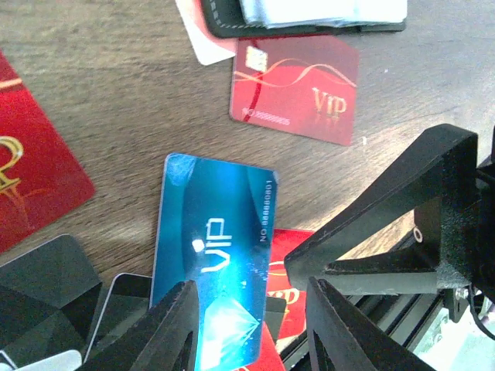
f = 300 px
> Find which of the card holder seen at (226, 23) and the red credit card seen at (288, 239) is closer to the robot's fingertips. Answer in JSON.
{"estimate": "red credit card"}
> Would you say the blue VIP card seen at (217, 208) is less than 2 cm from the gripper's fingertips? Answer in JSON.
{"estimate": false}
